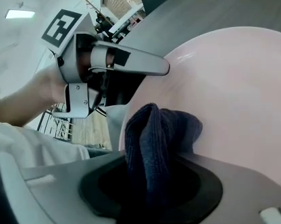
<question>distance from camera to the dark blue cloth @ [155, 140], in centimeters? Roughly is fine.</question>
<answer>8 cm</answer>
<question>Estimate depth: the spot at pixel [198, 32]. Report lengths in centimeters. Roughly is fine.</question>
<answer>15 cm</answer>
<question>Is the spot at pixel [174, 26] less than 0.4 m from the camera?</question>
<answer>yep</answer>
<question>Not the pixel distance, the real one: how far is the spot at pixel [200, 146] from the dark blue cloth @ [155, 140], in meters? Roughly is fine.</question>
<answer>0.06 m</answer>
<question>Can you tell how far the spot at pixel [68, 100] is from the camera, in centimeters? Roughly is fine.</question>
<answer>13 cm</answer>
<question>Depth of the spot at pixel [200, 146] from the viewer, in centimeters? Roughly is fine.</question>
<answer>10 cm</answer>
